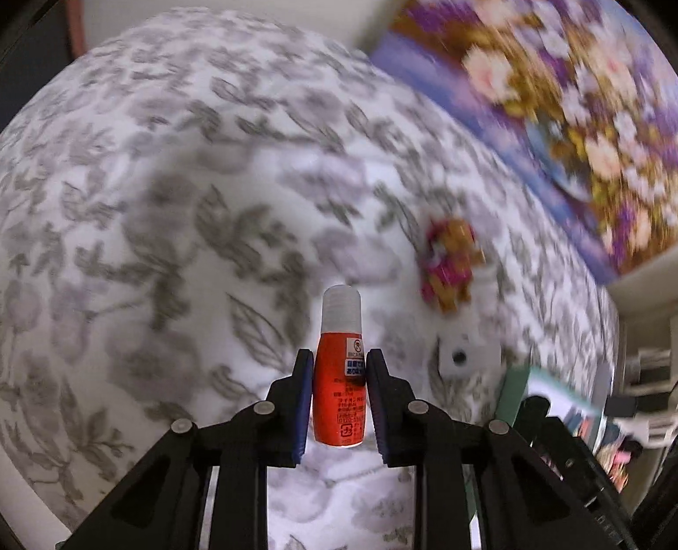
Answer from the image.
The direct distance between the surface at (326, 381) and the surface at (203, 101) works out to 0.282 m.
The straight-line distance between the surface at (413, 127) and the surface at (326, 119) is 0.110 m.
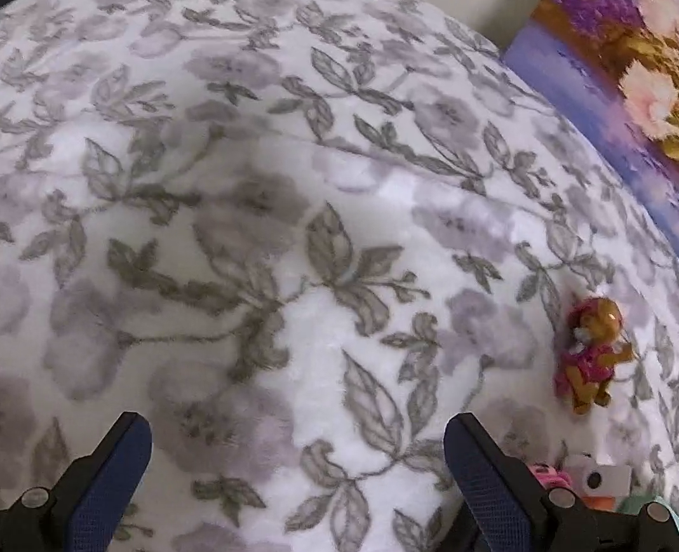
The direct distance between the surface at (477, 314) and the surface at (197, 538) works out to 0.200 m.
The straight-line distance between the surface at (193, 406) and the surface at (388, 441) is 0.100 m.
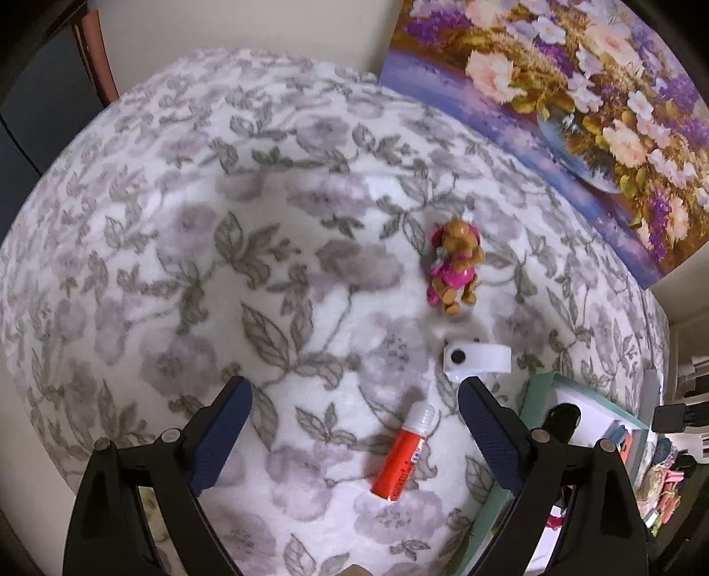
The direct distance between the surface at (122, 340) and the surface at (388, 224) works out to 0.262 m.
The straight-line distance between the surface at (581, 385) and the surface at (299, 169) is 0.344 m.
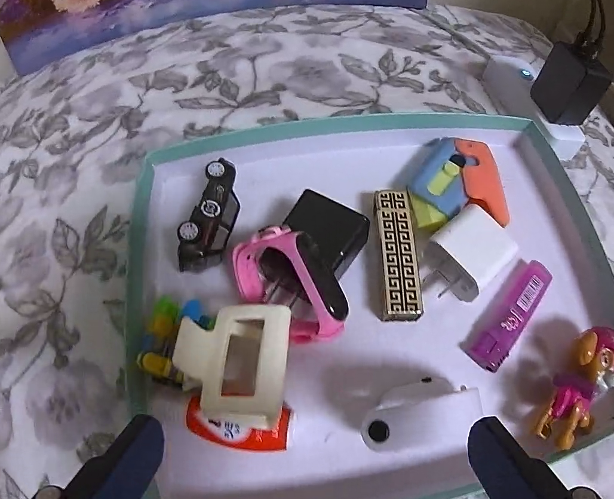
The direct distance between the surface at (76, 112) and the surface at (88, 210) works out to 0.140 m.
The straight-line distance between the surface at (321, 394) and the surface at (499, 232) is 0.138 m.
